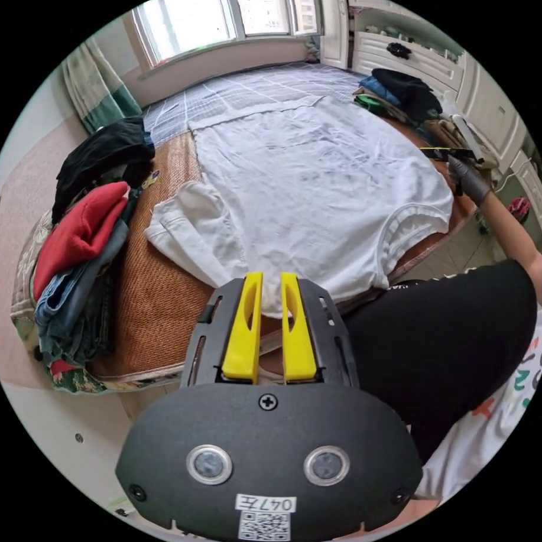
The actual distance between the surface at (214, 278) and the surface at (215, 143) is close to 92.4 cm.
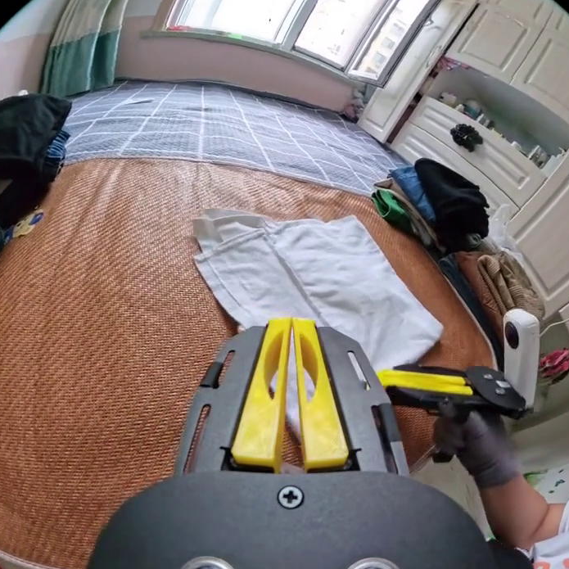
The actual distance between the surface at (348, 142) and the surface at (462, 189) is close to 210.2 cm.
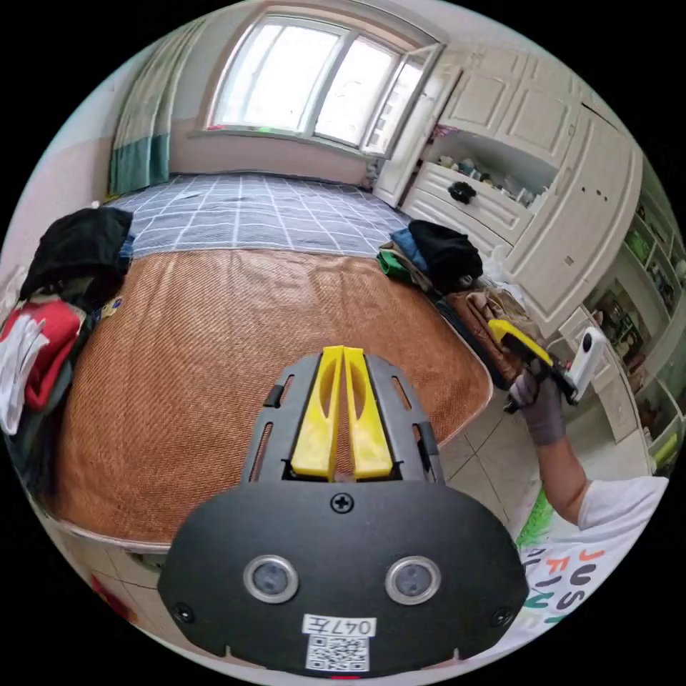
The actual distance between the surface at (220, 236) and the surface at (351, 231) is close to 139.1 cm.
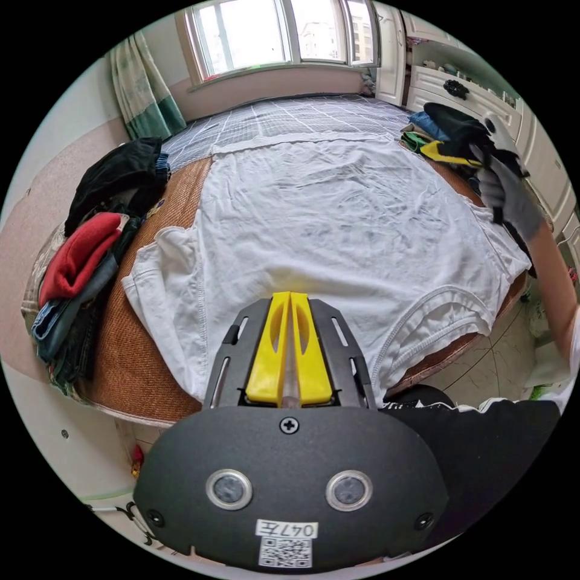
The actual distance between the surface at (233, 150) and the surface at (389, 335) is close to 143.4 cm.
